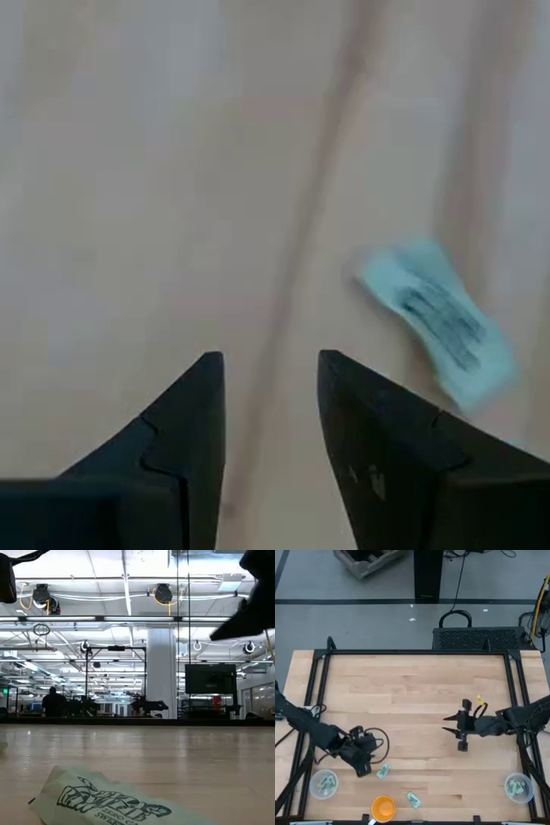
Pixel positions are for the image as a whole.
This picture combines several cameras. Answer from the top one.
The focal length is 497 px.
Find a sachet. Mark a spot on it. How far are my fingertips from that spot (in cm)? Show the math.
Where the fingertips would meet: at (268, 366), depth ≈ 11.0 cm
Sachet: at (439, 323), depth ≈ 16.8 cm
Forward = object depth - fingertip depth = 16.8 - 11.0 = 5.8 cm
Right of the fingertips ≈ 6.4 cm
Down from the fingertips ≈ -0.4 cm
Distance = sqrt(forward^2 + right^2 + down^2) = sqrt(5.8^2 + 6.4^2 + (-0.4)^2) = 8.6 cm
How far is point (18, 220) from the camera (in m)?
0.163
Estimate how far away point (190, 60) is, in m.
0.177
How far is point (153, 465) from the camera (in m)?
0.060
